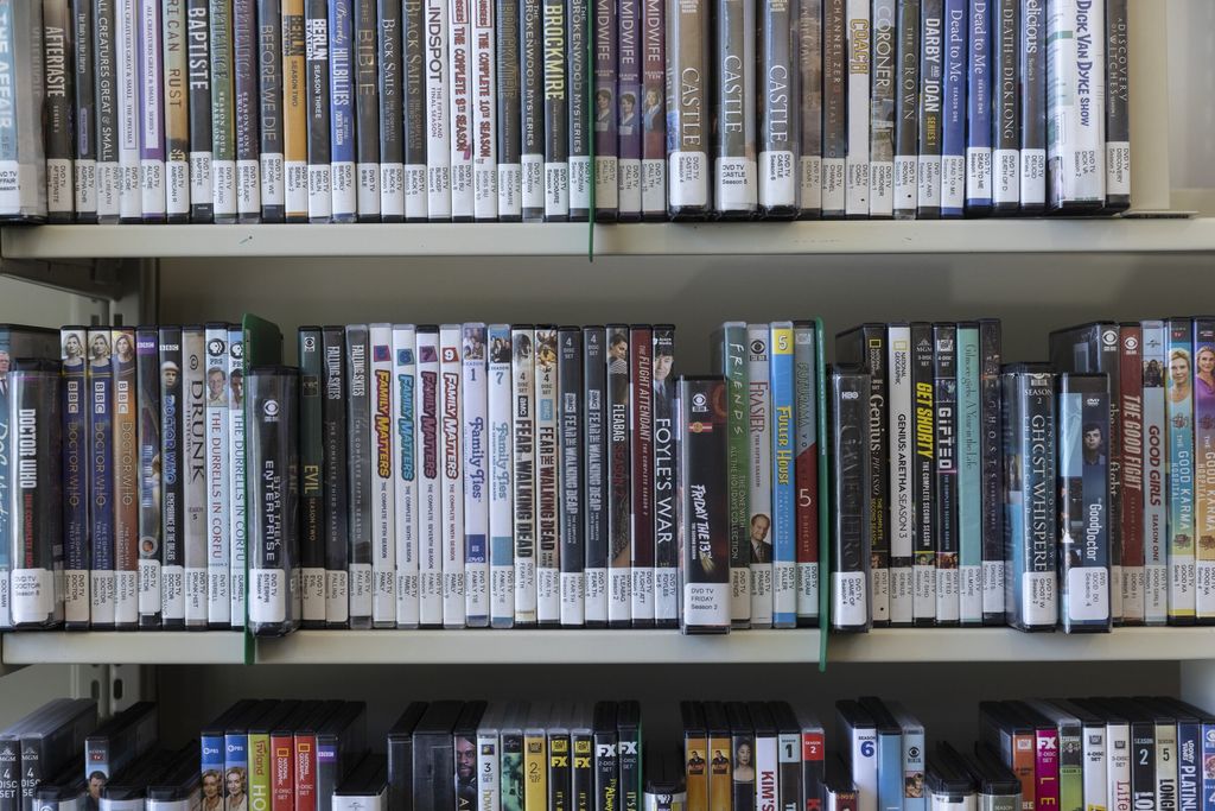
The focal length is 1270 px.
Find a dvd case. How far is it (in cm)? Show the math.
Location: (475, 471)
Edge pixels: (472, 323), (477, 625)
Span in the image = sqrt((477 - 472)^2 + (625 - 323)^2) = 302 px
True span ≈ 19.1 cm
Depth = focal length * true span / span in the image = 1270 * 19.1 / 302 = 80.3 cm
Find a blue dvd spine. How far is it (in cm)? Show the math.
Location: (782, 476)
Edge pixels: (782, 321), (786, 625)
Span in the image = sqrt((786 - 782)^2 + (625 - 321)^2) = 304 px
True span ≈ 19.1 cm
Depth = focal length * true span / span in the image = 1270 * 19.1 / 304 = 79.8 cm
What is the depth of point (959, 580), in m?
0.80
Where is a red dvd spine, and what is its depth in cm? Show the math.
Location: (1132, 474)
Edge pixels: (1130, 323), (1132, 622)
Span in the image = sqrt((1132 - 1130)^2 + (622 - 323)^2) = 299 px
True span ≈ 18.9 cm
Depth = focal length * true span / span in the image = 1270 * 18.9 / 299 = 80.3 cm
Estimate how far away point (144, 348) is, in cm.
80.4
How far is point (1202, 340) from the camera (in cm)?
79.8
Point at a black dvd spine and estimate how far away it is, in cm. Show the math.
Location: (311, 477)
Edge pixels: (311, 327), (313, 626)
Span in the image = sqrt((313 - 311)^2 + (626 - 327)^2) = 299 px
True span ≈ 18.9 cm
Depth = focal length * true span / span in the image = 1270 * 18.9 / 299 = 80.3 cm
